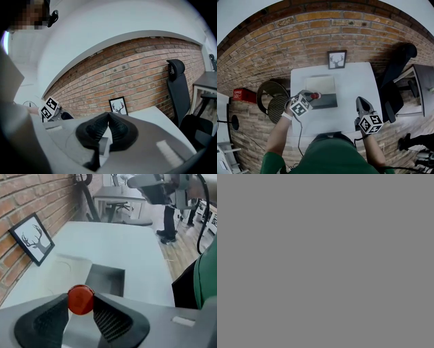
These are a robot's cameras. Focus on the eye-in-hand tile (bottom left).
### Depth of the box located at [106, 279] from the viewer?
Approximately 336 millimeters

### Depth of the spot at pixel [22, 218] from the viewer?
Approximately 241 millimeters

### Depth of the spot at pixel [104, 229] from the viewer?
Approximately 559 millimeters

